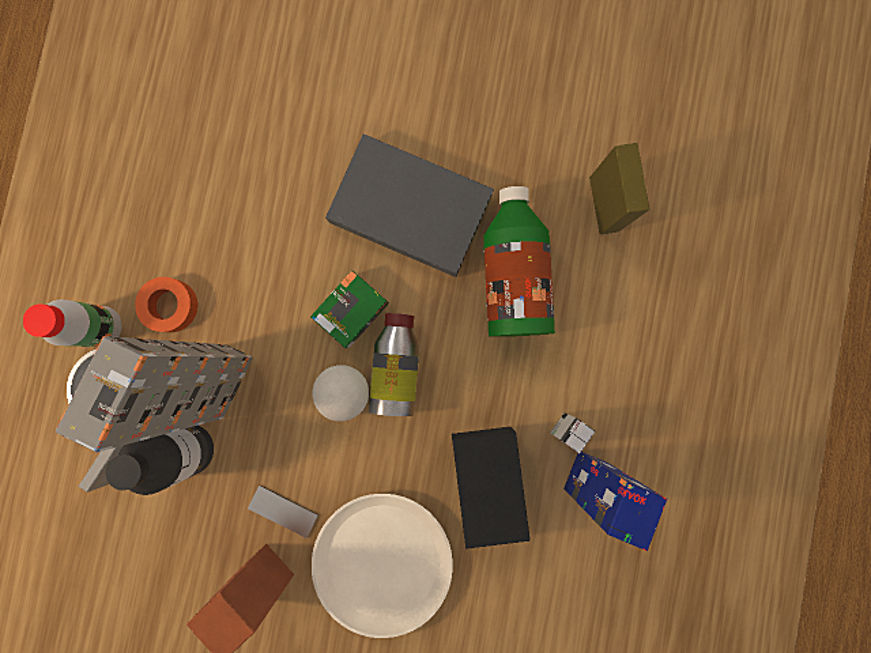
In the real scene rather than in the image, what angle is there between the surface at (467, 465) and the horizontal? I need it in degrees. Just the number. 0
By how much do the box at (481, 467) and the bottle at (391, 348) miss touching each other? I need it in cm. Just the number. 4.4
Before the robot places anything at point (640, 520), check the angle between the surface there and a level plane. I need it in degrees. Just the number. 0
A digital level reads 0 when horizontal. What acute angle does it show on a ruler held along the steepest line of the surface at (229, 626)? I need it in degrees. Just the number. 0
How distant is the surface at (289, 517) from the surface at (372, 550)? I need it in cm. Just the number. 9.3
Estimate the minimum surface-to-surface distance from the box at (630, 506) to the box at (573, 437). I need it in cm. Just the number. 1.5
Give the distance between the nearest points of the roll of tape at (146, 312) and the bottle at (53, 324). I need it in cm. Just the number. 2.7
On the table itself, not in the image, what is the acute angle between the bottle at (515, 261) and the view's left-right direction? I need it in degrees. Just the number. 87
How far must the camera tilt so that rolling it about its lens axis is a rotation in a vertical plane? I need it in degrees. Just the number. 87
